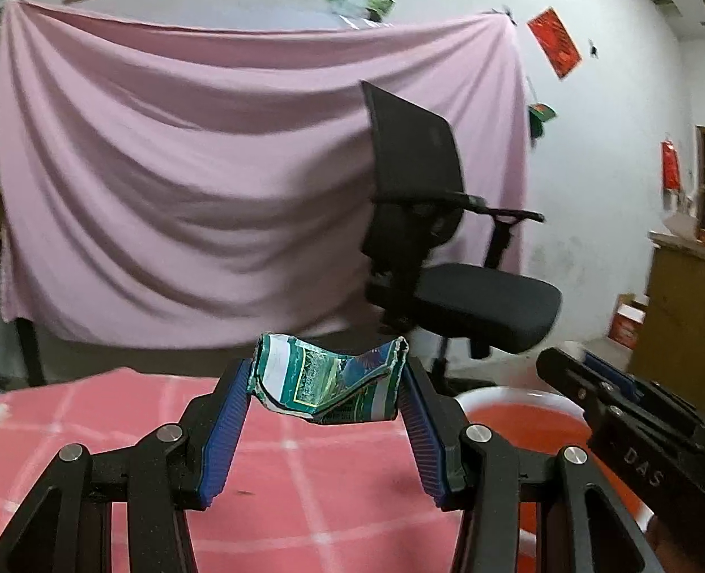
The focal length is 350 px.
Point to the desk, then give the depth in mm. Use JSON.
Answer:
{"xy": [347, 508], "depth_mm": 199}

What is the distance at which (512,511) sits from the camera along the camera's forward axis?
4.9 centimetres

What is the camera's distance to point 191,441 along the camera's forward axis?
0.068 metres

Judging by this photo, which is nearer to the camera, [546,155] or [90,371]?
[90,371]

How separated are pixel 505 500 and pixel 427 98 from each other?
3.872 ft

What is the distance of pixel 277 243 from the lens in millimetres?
960

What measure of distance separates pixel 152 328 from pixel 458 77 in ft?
4.227

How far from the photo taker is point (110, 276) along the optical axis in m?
0.782

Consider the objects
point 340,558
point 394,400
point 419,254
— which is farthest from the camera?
point 419,254

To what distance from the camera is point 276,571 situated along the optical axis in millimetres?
140

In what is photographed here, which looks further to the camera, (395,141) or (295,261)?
(295,261)

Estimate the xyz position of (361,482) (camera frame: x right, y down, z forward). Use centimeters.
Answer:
(0.9, 14.2, 22.4)

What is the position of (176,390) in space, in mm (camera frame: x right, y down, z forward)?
(-157, 96, 276)

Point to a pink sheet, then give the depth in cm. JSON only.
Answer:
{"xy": [229, 168], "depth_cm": 84.9}

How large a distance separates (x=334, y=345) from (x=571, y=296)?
4.254 feet

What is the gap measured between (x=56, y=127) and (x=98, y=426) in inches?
35.52

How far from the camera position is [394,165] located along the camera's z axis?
759 millimetres

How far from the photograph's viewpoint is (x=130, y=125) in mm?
718

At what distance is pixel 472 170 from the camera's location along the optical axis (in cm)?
111.2
